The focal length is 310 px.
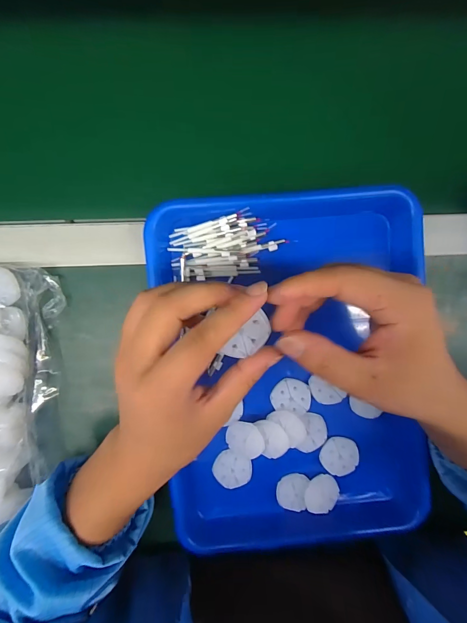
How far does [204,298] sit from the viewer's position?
0.627 feet

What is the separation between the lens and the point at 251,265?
0.969ft

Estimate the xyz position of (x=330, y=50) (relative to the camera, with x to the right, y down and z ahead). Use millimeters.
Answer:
(197, -532, 632)

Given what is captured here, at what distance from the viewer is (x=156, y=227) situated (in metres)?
0.27

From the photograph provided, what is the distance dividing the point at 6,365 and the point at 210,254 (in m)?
0.21

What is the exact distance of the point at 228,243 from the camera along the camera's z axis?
11.46 inches

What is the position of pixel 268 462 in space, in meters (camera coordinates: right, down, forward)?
(0.035, 0.153, 0.314)

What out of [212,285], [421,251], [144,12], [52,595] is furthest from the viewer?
[144,12]

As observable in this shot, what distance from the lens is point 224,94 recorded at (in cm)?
68.2

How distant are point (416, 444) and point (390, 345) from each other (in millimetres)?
177

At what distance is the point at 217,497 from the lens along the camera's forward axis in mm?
309

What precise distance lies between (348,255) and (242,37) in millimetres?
617

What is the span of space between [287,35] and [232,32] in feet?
0.37

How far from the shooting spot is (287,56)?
2.138 ft

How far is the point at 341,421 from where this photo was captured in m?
0.31

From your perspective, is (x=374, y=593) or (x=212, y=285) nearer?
(x=212, y=285)

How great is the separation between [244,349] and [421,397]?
0.11 meters

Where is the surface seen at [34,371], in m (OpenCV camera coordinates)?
(-0.186, 0.056, 0.290)

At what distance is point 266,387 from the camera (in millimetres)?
307

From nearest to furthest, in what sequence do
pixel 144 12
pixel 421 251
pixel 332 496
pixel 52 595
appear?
1. pixel 52 595
2. pixel 421 251
3. pixel 332 496
4. pixel 144 12

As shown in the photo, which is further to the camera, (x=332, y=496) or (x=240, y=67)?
(x=240, y=67)

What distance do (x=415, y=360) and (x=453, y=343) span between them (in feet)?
0.62
